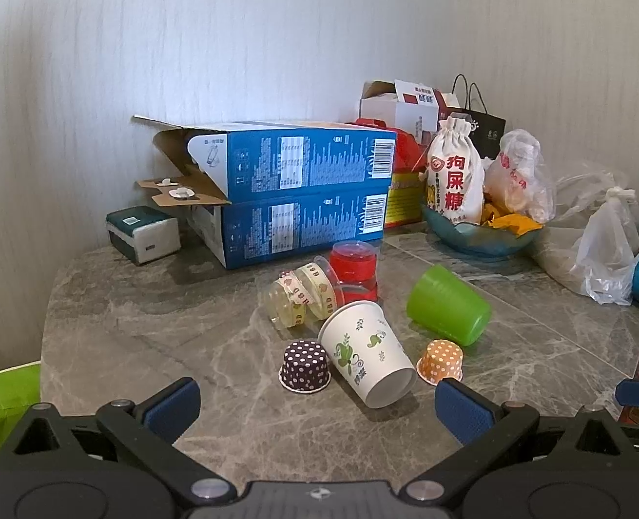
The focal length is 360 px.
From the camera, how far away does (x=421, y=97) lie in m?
0.83

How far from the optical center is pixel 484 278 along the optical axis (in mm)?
554

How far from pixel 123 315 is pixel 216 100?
47.6 cm

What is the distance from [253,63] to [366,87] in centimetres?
31.5

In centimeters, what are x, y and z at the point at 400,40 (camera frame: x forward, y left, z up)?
(87.3, -22.6, 62.2)

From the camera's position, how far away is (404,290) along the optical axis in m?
0.51

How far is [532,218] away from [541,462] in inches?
25.48

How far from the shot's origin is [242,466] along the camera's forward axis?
24.2 cm

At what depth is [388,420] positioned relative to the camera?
0.956 ft

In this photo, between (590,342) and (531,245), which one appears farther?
(531,245)

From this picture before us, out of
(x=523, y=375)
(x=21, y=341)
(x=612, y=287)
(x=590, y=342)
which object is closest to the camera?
(x=523, y=375)

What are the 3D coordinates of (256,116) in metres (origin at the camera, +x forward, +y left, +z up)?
(0.740, 0.135, 0.312)

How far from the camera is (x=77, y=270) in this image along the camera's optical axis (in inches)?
20.81

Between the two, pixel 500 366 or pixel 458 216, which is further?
pixel 458 216

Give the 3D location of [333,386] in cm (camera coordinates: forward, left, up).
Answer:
(32.9, -1.3, -11.9)

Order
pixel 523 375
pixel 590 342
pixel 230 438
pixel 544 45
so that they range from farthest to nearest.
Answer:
pixel 544 45, pixel 590 342, pixel 523 375, pixel 230 438

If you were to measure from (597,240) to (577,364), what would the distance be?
307mm

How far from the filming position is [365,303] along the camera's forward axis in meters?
0.34

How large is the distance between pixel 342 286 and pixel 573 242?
45.8cm

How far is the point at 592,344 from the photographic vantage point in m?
0.39

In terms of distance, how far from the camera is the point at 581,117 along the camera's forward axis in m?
0.74

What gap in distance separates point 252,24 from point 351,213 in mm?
467
